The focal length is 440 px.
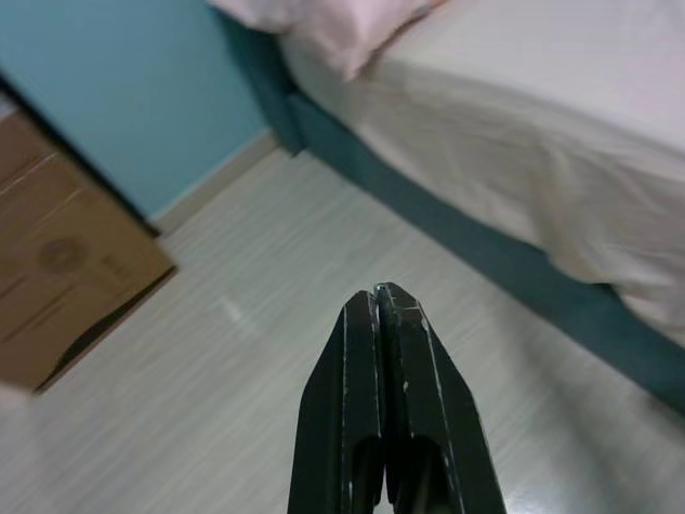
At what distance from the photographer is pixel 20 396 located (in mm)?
995

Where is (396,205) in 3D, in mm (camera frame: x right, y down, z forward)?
(117, -113, 958)

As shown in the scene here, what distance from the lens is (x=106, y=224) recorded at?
88.2 cm

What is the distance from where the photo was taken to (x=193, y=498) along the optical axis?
2.665 feet

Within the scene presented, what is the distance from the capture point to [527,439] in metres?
0.746

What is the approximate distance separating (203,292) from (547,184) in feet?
2.558

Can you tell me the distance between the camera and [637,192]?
1.464ft

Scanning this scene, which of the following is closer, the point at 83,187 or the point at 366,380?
the point at 366,380

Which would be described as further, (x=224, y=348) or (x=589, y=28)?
(x=224, y=348)

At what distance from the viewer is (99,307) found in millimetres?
983

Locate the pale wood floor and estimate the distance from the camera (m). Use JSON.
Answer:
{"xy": [246, 353], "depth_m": 0.927}

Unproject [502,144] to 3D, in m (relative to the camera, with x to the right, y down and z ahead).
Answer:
(0.206, -0.145, 0.566)

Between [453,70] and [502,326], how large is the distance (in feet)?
1.552

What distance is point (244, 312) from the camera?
97.9 cm

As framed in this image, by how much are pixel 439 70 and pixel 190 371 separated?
2.467 feet

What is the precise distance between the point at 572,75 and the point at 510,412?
0.549 metres

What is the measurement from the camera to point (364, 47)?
62.4 cm
